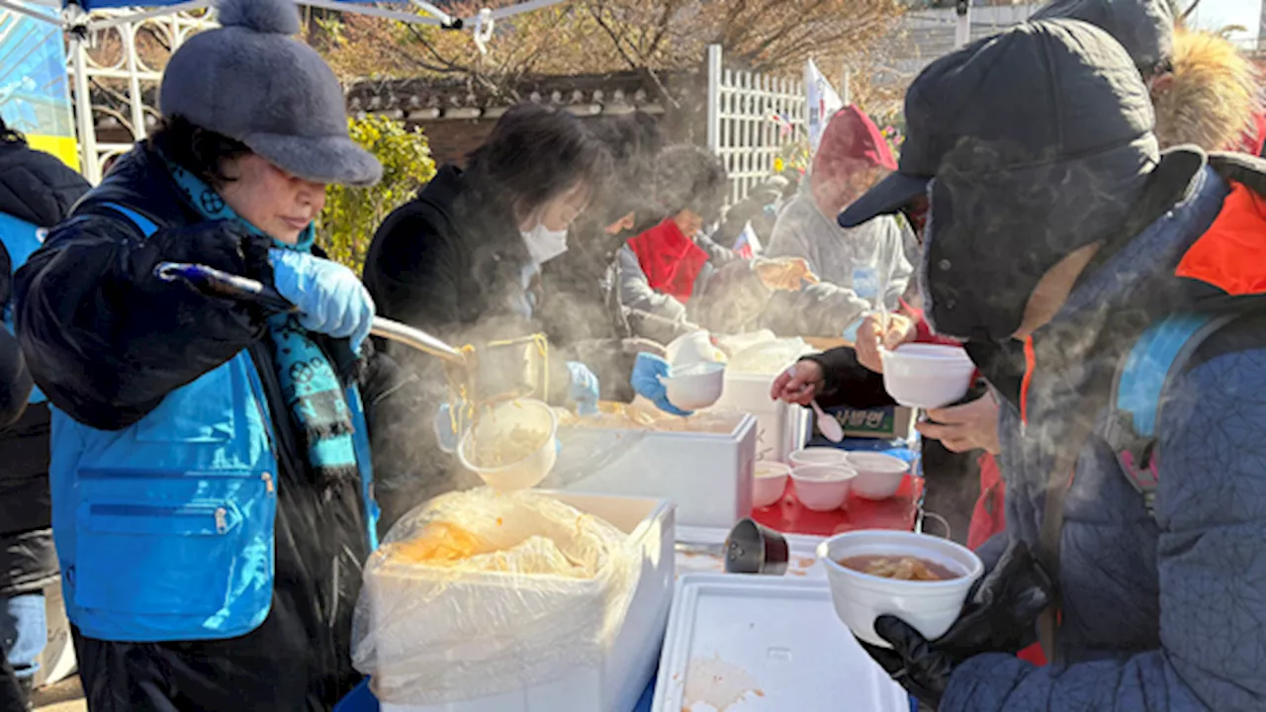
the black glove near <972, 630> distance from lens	1.05 meters
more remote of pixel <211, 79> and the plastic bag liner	pixel <211, 79>
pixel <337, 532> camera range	1.48 meters
